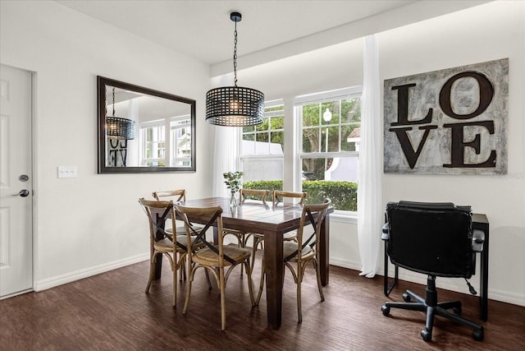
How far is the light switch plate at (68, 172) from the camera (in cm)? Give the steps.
Opposite edges: (57, 172), (77, 172)
Physical span ≈ 20.9 cm
Apparent span = 77 - 57 = 20 px
Focal length ≈ 290 px
Depth = focal length * physical span / apparent span = 290 * 20.9 / 20 = 303.1 cm
